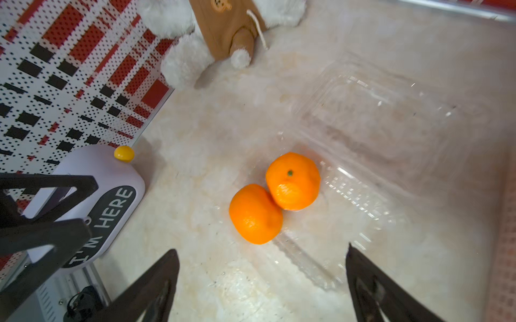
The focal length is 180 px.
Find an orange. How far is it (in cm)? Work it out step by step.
Pixel: (255, 213)
Edges: (238, 191), (272, 238)
Size in the image = sqrt((272 - 238)**2 + (238 - 191)**2) = 58 px
Physical size ~ 7.3 cm
Distance = focal length * physical size / size in the image = 180 * 7.3 / 58 = 22.7 cm
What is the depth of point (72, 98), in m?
0.350
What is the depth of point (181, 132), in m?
0.387
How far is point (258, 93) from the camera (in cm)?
35.5
